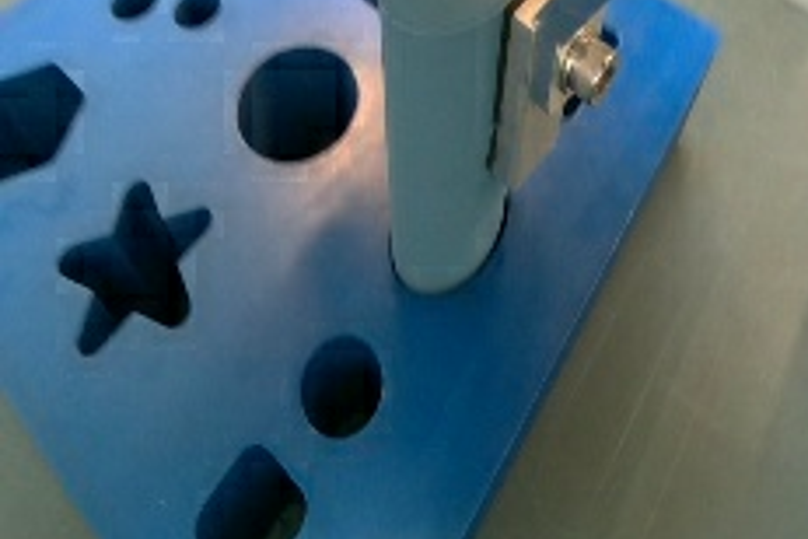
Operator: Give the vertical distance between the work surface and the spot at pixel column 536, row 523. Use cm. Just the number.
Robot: 0
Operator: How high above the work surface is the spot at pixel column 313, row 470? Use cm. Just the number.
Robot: 5
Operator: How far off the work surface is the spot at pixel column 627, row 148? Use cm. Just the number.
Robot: 5
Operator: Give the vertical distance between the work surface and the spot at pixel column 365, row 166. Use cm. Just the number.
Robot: 5
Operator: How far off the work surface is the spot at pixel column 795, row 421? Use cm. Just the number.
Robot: 0
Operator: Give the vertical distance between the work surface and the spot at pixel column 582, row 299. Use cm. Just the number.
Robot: 5
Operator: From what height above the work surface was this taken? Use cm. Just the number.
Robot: 19
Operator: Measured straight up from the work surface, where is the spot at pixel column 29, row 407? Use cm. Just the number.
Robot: 5
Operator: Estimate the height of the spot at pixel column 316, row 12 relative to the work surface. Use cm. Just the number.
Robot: 5
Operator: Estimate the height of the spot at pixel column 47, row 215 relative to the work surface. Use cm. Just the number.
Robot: 5
